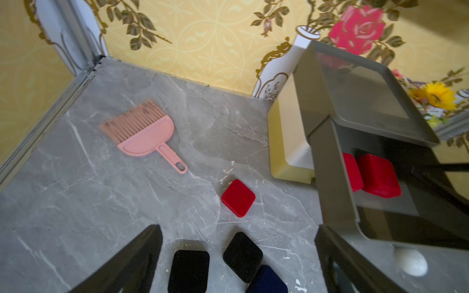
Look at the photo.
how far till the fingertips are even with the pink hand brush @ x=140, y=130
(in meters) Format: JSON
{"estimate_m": 0.272}
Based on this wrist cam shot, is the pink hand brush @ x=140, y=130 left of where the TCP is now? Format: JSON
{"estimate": true}
